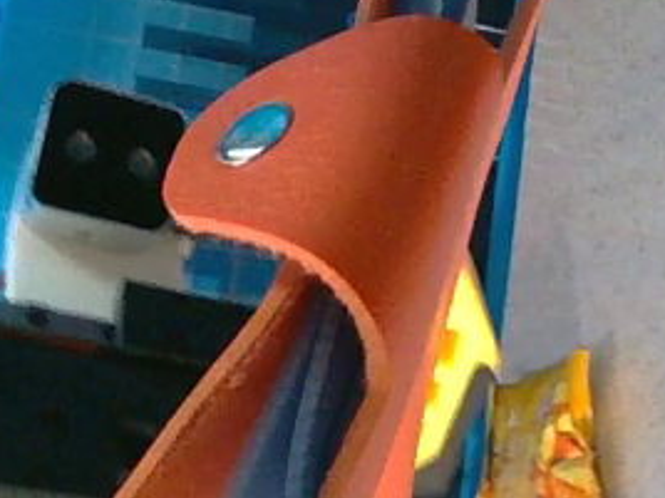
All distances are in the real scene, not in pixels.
Q1. Based on this photo, what's the distance between the spot at pixel column 440, row 387 and the spot at pixel column 83, row 486?
A1. 8.2 cm

Q2. What's the distance to the spot at pixel column 524, row 333 from the camera position?
A2. 69.3 cm

Q3. Estimate the distance from the camera to the spot at pixel column 656, row 308.
A3. 53.3 cm

Q4. Find the distance between the spot at pixel column 425, row 444 and the camera.
A4. 22.2 cm

Q5. Looking at this photo, what's the depth of the spot at pixel column 18, row 83?
A5. 73.7 cm

Q6. Say the depth of the spot at pixel column 83, row 486.
A6. 21.2 cm

Q7. What is the true 3D distance from the spot at pixel column 18, row 83 to the spot at pixel column 425, row 444?
A7. 60.3 cm

Q8. Say which is more distant from the camera: the spot at pixel column 440, row 387 or the spot at pixel column 160, row 194.
A8. The spot at pixel column 160, row 194

